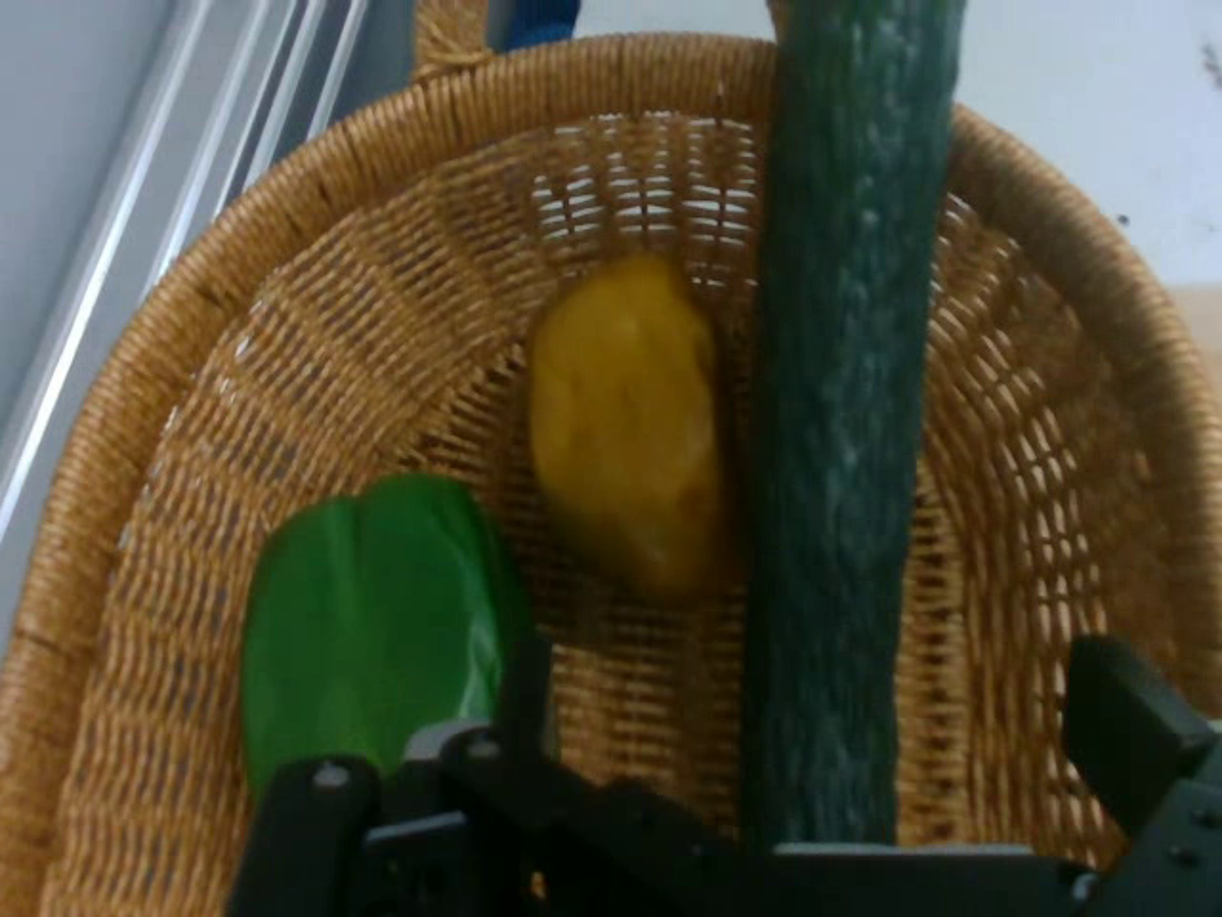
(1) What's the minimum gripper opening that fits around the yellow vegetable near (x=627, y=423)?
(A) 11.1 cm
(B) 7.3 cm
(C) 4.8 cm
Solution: C
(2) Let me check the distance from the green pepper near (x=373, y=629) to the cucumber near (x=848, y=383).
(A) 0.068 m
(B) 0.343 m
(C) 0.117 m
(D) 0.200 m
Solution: C
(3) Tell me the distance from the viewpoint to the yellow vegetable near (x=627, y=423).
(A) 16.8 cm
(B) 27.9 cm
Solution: B
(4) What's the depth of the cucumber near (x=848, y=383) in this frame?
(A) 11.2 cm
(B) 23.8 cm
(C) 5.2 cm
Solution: B
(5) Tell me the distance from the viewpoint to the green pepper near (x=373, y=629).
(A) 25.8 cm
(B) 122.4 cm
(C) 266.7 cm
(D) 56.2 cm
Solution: A
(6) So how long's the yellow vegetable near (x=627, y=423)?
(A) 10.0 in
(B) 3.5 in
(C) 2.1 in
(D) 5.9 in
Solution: B
